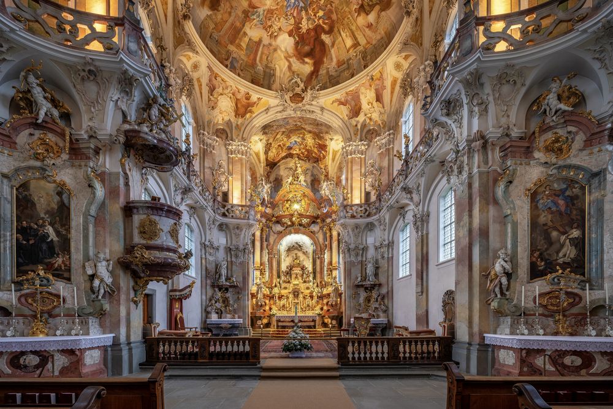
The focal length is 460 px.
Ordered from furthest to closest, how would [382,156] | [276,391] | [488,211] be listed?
[382,156]
[488,211]
[276,391]

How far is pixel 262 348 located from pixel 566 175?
13.9m

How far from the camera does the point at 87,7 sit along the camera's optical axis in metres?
13.1

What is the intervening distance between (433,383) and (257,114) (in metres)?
19.4

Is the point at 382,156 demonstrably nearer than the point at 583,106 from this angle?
No

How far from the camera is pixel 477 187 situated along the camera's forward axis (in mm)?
12070

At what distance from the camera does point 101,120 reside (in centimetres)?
1210

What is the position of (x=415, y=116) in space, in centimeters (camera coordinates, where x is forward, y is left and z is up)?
(2019, -477, 385)

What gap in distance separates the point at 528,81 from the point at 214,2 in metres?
15.1

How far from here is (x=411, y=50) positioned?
19.7 metres

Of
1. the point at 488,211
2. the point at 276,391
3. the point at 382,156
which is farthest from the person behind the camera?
the point at 382,156

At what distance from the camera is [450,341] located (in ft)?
43.1

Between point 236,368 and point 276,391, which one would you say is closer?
point 276,391

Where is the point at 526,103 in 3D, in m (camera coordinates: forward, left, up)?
(12.13, -5.78, 2.65)

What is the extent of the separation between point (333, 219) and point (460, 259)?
2004 cm

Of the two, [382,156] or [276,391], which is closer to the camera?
[276,391]

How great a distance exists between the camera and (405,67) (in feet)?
72.7

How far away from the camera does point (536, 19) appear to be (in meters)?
11.6

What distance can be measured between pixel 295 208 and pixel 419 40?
18167 mm

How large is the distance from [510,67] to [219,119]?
17.2m

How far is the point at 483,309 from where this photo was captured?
11.6 m

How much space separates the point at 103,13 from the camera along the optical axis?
13164 millimetres

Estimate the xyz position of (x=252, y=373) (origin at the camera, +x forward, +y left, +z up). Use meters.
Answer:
(12.20, 1.43, -4.44)
